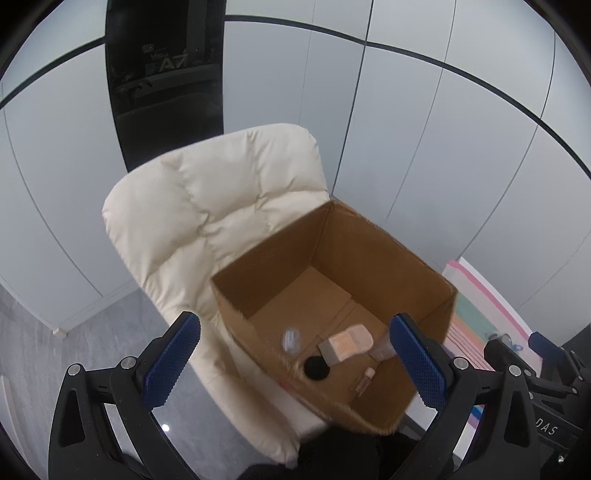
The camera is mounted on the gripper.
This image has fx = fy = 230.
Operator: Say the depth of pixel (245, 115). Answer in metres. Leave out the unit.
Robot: 0.727
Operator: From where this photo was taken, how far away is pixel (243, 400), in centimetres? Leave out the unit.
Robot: 27.0
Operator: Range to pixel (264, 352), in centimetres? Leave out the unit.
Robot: 25.3
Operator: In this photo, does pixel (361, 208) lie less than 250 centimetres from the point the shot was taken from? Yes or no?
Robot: Yes
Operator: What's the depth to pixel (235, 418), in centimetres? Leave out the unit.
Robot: 24.4
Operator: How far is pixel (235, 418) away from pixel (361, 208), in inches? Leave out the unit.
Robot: 51.7
